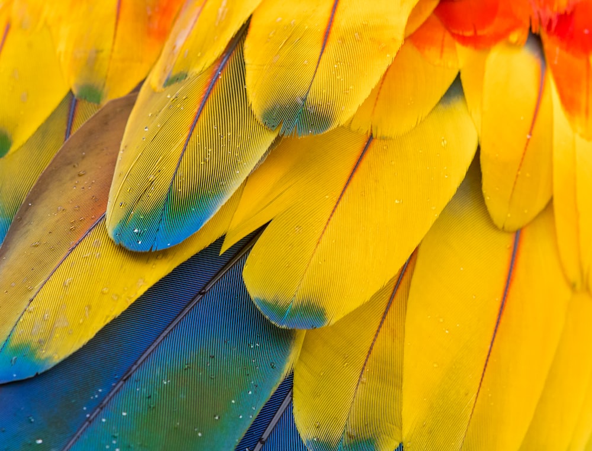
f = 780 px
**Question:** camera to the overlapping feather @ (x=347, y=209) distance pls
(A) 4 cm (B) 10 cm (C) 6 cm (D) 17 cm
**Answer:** (D)

